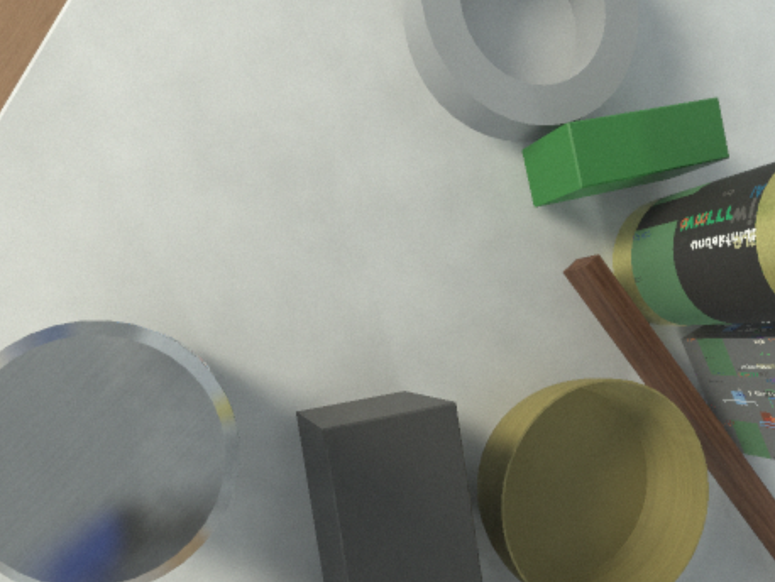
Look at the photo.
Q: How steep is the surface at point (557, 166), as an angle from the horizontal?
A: 90 degrees
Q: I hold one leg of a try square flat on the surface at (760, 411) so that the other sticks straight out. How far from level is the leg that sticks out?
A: 0 degrees
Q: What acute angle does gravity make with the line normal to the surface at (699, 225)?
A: 90 degrees
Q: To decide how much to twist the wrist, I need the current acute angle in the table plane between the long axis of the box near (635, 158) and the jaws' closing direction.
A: 14 degrees
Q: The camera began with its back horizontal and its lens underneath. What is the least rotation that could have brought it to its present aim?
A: 18 degrees
